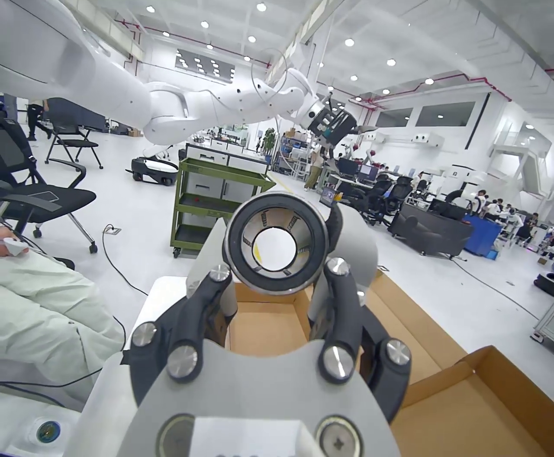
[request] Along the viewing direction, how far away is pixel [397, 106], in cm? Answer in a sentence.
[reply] The distance from the camera to pixel [397, 106] is 618.3 cm.
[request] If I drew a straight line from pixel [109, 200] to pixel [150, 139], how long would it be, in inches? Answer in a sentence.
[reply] The 3D distance between pixel [109, 200] and pixel [150, 139] comes to 98.8 in.
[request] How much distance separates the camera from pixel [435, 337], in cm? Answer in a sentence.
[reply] The camera is separated from pixel [435, 337] by 43.1 cm.
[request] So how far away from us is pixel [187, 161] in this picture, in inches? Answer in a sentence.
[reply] The distance between the lens and pixel [187, 161] is 65.3 in.
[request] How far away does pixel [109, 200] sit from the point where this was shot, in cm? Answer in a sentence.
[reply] The depth of pixel [109, 200] is 239.3 cm.
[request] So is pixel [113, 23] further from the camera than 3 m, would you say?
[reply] yep
